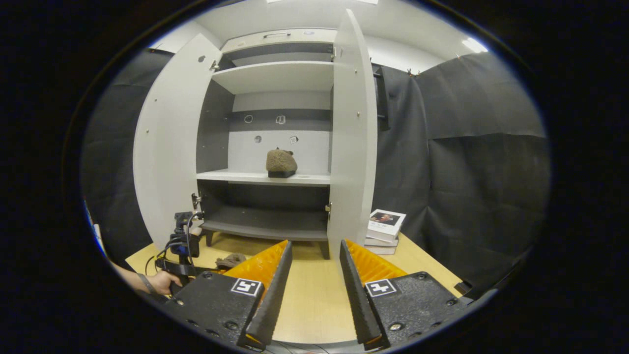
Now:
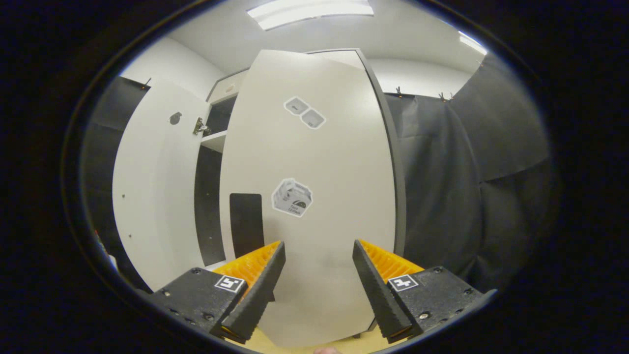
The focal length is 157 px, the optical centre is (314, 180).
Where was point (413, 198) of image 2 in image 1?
hidden
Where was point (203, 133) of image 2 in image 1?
[215, 70]
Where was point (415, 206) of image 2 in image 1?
hidden
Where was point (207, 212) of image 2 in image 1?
[207, 126]
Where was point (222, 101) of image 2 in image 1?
[232, 51]
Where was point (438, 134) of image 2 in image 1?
[396, 97]
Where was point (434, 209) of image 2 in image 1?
[384, 151]
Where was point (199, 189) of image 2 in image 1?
[206, 107]
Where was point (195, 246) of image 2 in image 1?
[195, 149]
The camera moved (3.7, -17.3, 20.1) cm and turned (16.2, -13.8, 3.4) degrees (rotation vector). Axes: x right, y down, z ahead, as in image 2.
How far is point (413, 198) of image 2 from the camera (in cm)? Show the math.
In image 1: hidden, so can't triangulate
Depth: about 70.1 cm
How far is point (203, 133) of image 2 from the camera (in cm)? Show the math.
In image 1: (215, 70)
Lens distortion: too large to triangulate
Depth: about 37.2 cm
